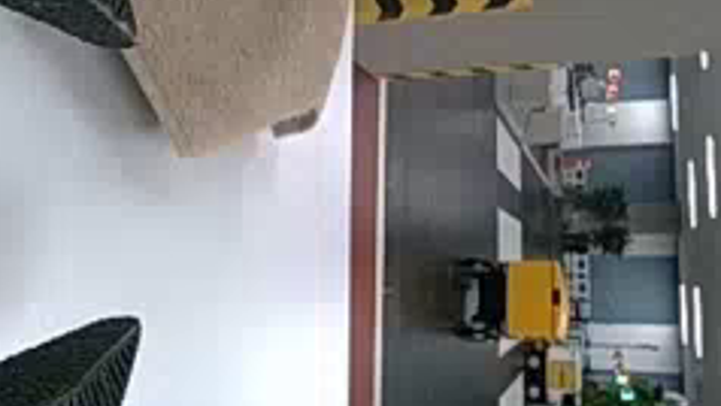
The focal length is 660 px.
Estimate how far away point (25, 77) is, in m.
0.243
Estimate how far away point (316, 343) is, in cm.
47.1
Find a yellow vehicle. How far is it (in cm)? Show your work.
Position in the image: (516, 292)
Edge pixels: (513, 265), (513, 337)
Apparent span = 337 - 265 = 72 px
Actual span: about 51.0 cm
Distance from the camera = focal length * actual span / apparent span = 660 * 51.0 / 72 = 467.5 cm
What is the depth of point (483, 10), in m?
2.211
